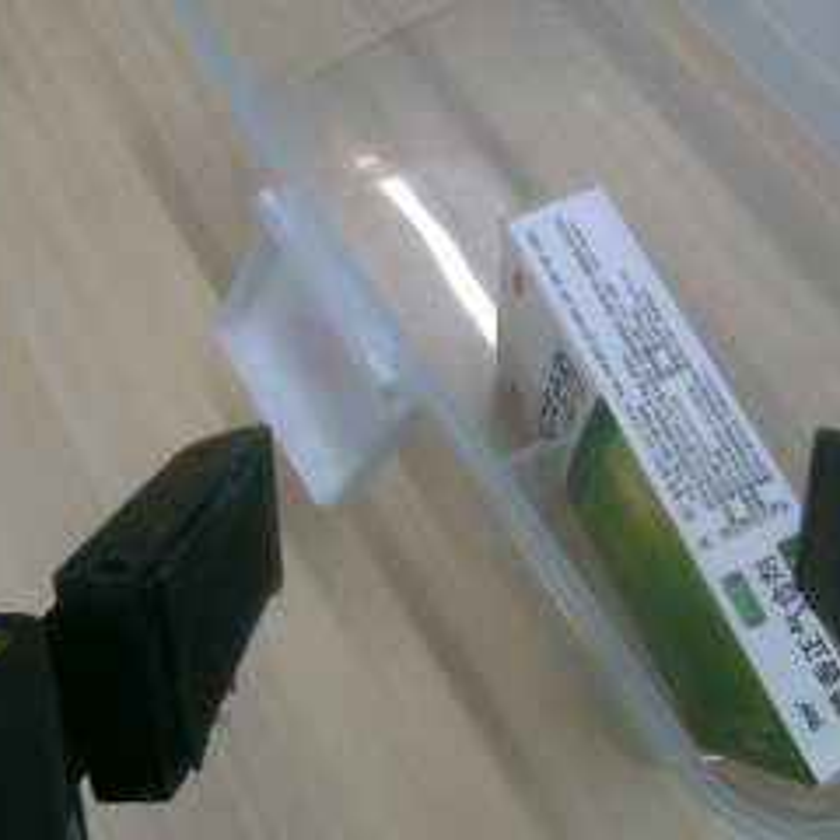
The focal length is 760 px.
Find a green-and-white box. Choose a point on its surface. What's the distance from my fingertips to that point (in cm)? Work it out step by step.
Where the fingertips would meet: pixel (528, 464), depth ≈ 11.2 cm
Green-and-white box: pixel (684, 498), depth ≈ 16.0 cm
Forward = object depth − fingertip depth = 16.0 − 11.2 = 4.8 cm
Right of the fingertips ≈ 3.7 cm
Down from the fingertips ≈ 1.0 cm
Distance = √(forward² + right² + down²) = √(4.8² + 3.7² + 1.0²) = 6.1 cm
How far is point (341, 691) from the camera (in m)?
0.242
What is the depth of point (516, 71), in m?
0.318
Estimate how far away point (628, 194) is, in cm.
29.9
